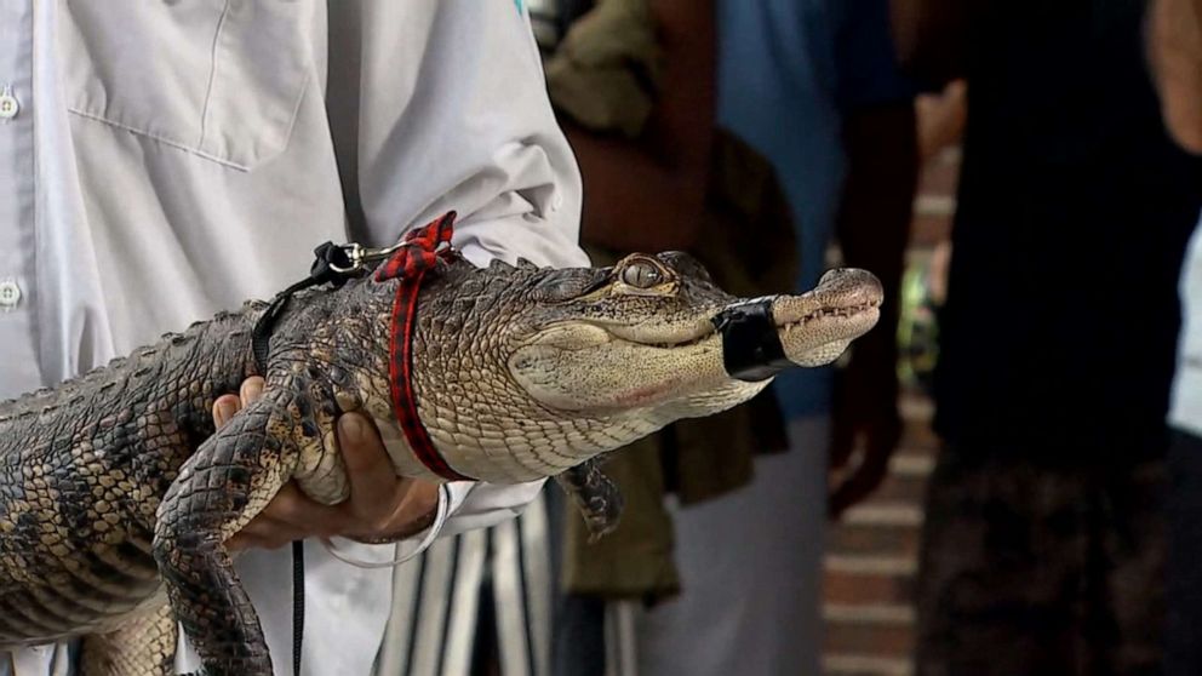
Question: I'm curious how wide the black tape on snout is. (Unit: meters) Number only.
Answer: 0.03

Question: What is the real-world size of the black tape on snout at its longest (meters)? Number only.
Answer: 0.04

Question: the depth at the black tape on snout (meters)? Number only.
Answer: 1.35

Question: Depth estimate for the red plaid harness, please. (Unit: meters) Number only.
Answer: 1.49

